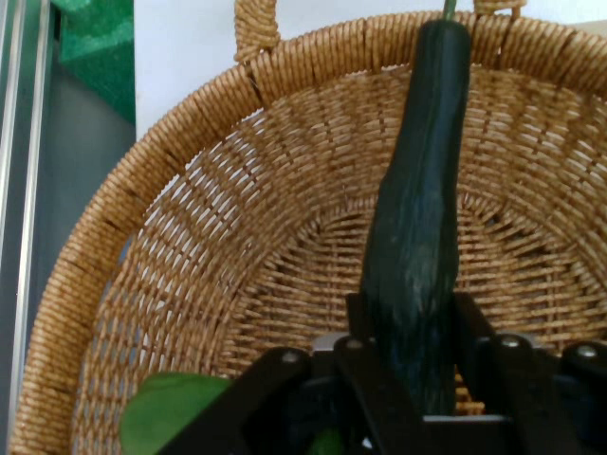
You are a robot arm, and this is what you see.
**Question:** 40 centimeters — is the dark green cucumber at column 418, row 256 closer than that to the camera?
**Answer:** yes

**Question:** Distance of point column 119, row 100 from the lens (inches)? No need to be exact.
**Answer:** about 25 inches

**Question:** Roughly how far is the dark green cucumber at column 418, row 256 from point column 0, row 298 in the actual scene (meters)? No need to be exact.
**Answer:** about 0.33 meters

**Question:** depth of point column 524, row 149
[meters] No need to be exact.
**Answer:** about 0.24 meters

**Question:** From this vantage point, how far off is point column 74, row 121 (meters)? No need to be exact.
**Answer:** about 0.59 meters

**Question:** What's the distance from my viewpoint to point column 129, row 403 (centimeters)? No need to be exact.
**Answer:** about 20 centimeters

